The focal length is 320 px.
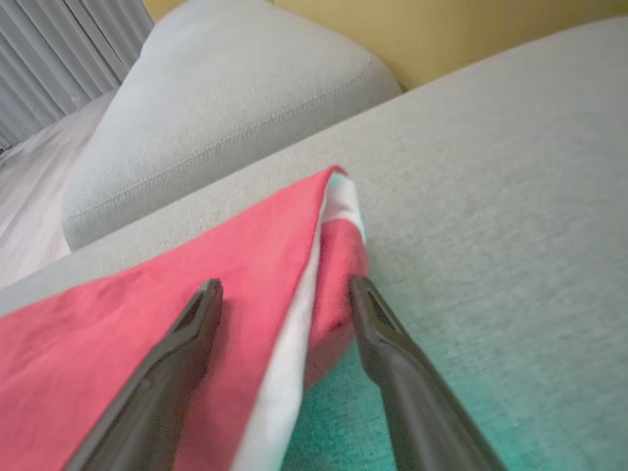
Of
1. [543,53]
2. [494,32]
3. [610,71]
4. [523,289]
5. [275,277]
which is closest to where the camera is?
[275,277]

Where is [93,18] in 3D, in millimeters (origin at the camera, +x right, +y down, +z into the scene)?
(-1880, -1869, 2657)

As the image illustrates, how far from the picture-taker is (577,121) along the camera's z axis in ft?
0.621

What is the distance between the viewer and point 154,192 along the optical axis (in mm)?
437

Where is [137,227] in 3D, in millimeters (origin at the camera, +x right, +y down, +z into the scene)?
(-150, -7, 262)

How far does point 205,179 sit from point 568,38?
398 millimetres

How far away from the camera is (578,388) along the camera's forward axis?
99mm

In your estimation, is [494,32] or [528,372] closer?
[528,372]

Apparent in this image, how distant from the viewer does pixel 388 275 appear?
0.146 m

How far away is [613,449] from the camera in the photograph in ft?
0.285

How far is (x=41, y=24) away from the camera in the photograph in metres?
2.545

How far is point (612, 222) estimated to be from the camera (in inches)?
5.40

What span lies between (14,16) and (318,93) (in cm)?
358.8

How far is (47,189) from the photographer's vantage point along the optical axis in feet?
5.374

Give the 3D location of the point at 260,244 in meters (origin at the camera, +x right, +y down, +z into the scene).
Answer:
(-0.021, 0.004, 0.126)

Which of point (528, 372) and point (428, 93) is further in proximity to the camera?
point (428, 93)

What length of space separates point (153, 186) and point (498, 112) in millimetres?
404

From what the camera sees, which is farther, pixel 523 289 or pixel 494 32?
pixel 494 32

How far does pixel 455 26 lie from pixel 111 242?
0.439m

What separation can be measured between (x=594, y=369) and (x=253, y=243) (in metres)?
0.121

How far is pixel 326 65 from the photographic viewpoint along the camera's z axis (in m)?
0.470

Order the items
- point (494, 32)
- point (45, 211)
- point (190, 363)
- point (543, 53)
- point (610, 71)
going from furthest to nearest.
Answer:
1. point (45, 211)
2. point (494, 32)
3. point (543, 53)
4. point (610, 71)
5. point (190, 363)

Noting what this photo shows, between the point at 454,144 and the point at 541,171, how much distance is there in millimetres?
51
